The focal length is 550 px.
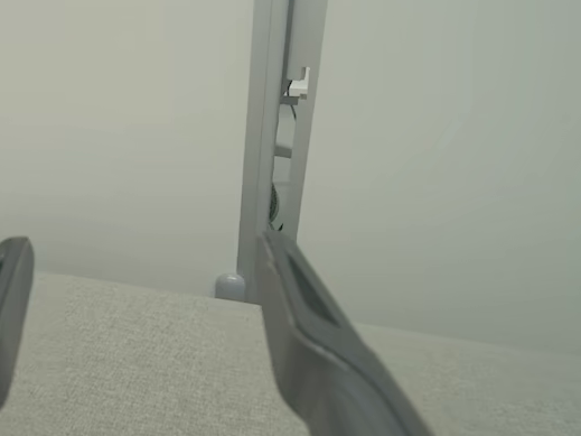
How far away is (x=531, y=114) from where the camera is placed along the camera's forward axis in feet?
2.044

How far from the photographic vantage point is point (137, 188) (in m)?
0.666

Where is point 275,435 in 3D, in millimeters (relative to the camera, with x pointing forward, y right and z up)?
(286, -8, -108)

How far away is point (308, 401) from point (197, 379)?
247 millimetres

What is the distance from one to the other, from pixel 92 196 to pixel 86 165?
0.139 ft

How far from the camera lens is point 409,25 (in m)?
0.596

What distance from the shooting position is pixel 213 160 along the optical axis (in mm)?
651

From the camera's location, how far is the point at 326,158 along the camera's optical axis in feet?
2.136

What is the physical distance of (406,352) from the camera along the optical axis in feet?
1.275

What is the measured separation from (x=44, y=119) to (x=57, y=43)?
9.7 cm

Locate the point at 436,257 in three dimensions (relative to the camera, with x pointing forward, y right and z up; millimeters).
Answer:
(685, 156, -43)

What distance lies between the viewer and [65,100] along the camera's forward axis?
0.628m

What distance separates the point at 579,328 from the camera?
705 millimetres

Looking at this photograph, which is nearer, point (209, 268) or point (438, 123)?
point (438, 123)

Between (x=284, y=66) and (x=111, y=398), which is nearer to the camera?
(x=111, y=398)

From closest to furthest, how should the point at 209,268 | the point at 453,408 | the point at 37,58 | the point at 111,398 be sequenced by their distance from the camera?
the point at 111,398 → the point at 453,408 → the point at 37,58 → the point at 209,268

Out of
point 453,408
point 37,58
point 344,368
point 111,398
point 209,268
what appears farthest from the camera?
point 209,268

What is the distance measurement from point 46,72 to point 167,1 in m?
0.172

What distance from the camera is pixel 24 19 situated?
23.35 inches

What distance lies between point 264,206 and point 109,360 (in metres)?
0.379

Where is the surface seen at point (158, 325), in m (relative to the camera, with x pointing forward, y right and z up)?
(0.368, -0.088, -0.073)

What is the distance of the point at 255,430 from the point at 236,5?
0.453 m

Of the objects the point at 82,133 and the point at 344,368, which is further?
the point at 82,133
